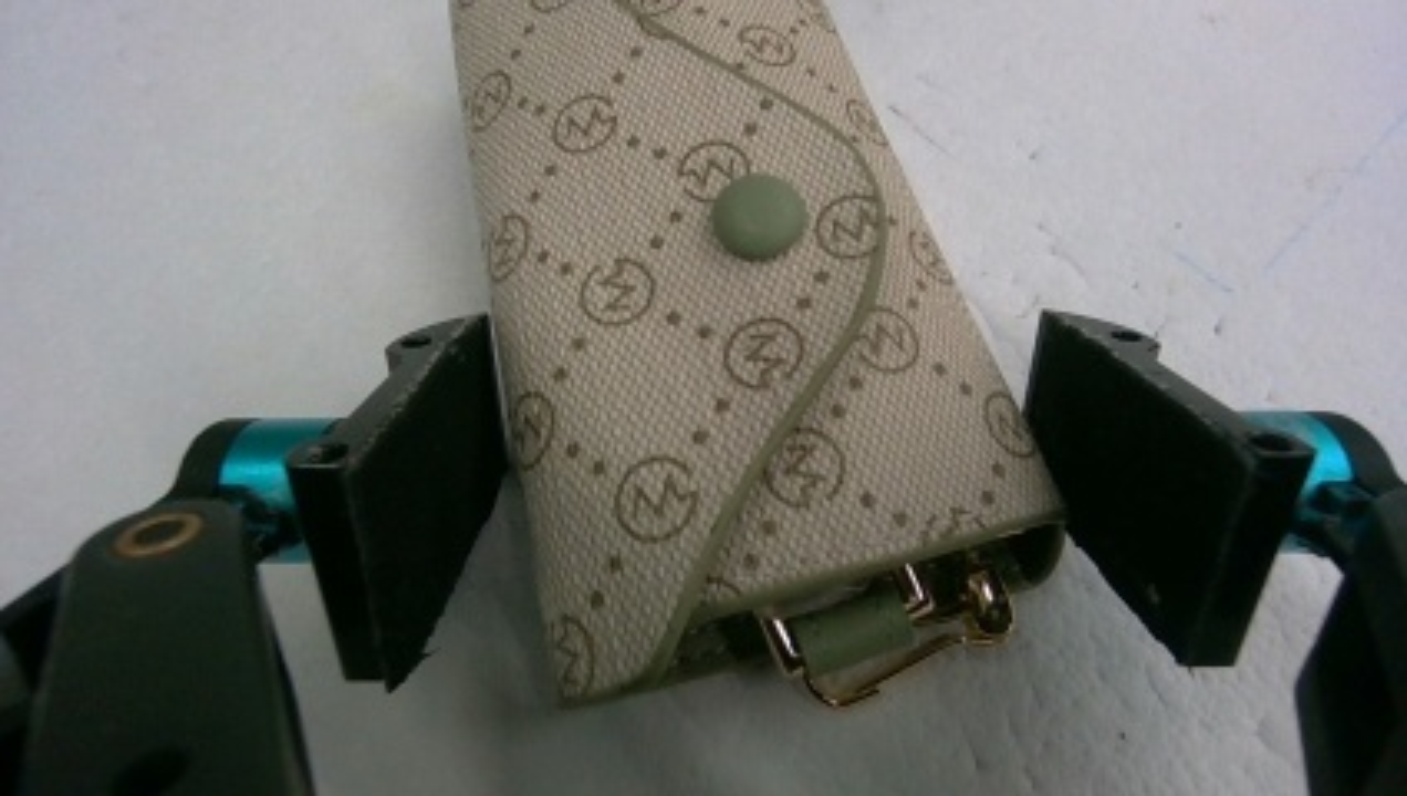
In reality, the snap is 10 millimetres wide.
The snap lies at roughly 75 millimetres from the camera.
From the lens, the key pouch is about 73 millimetres away.
